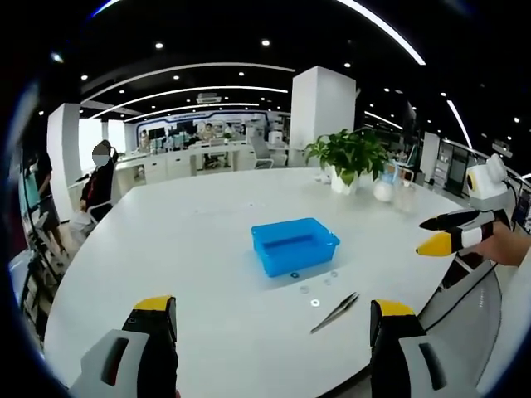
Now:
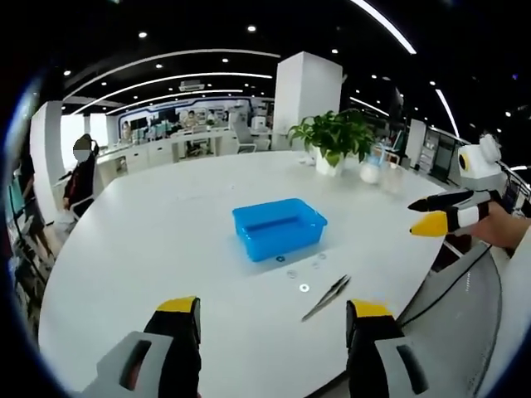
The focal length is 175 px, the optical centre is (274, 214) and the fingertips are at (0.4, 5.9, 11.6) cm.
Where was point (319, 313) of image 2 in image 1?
[327, 327]
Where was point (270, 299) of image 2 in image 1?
[282, 312]
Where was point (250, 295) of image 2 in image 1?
[264, 308]
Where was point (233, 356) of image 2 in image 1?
[243, 363]
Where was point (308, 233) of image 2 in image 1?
[321, 251]
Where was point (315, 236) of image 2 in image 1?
[328, 255]
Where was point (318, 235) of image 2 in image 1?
[330, 253]
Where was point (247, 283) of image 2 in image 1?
[262, 297]
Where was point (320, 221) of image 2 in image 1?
[333, 241]
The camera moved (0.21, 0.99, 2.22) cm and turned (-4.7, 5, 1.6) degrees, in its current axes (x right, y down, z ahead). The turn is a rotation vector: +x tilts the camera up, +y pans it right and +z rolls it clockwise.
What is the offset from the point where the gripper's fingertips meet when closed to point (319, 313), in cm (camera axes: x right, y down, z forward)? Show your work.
Same point in image 1: (327, 327)
Lens distortion: too large to triangulate
Depth by eye ≈ 22.7 cm
Right of the camera ≈ 6.7 cm
Down from the camera ≈ 15.0 cm
From the fingertips = (right, down, depth) - fingertips = (6.7, 15.0, 22.7) - (0.4, 5.9, 11.6) = (6.3, 9.1, 11.1) cm
Would closing now pinch that exact spot? no
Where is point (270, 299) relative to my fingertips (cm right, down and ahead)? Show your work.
Same point in image 1: (282, 312)
Lens distortion: too large to triangulate
Depth by eye ≈ 24.8 cm
Right of the camera ≈ -0.7 cm
Down from the camera ≈ 13.2 cm
From the fingertips = (right, down, depth) - fingertips = (-0.7, 13.2, 24.8) - (0.4, 5.9, 11.6) = (-1.1, 7.3, 13.2) cm
Would closing now pinch that exact spot? no
